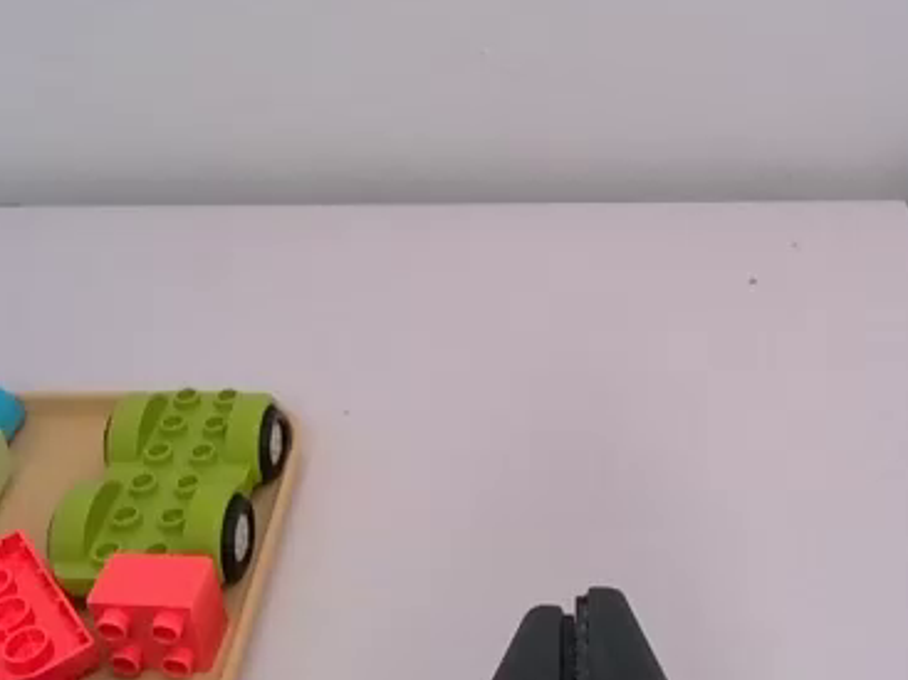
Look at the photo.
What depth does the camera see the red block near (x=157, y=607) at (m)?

approx. 0.284m

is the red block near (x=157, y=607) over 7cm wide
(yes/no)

no

